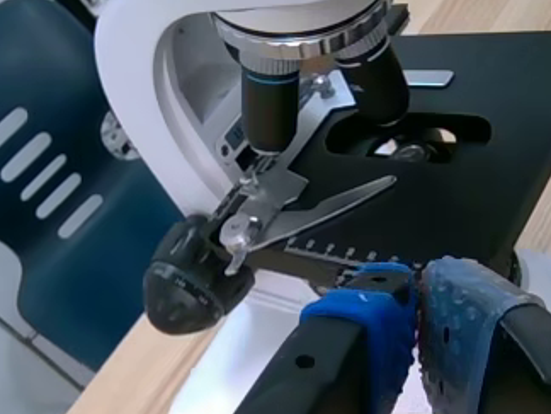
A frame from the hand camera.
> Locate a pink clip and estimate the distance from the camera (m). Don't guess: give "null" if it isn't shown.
null
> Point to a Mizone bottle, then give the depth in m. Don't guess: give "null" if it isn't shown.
null
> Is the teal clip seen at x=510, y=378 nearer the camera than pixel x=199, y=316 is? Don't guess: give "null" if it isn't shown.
null
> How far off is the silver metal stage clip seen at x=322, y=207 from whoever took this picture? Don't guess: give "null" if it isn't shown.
Roughly 0.272 meters from the viewpoint.
